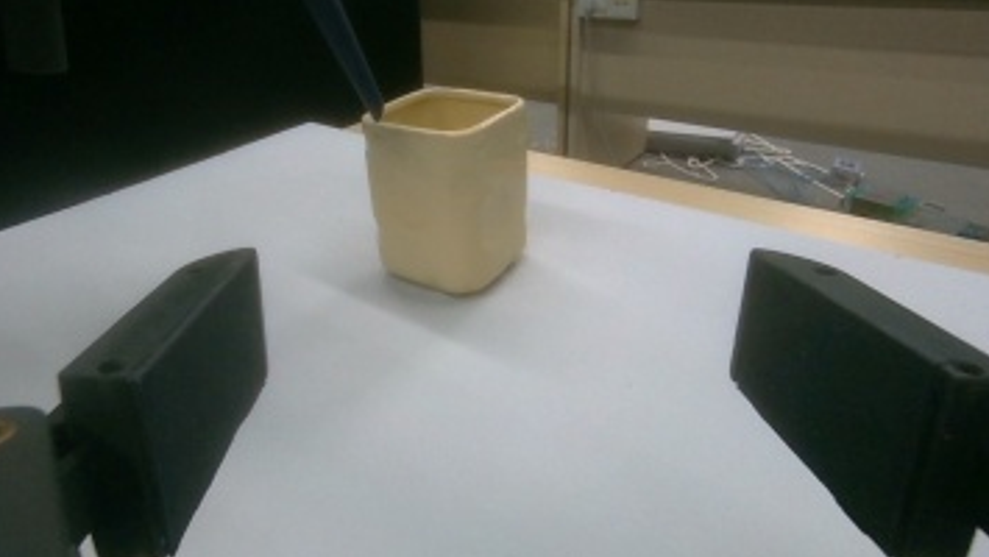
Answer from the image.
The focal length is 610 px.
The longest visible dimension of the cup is 0.14 m.
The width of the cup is 0.09 m.
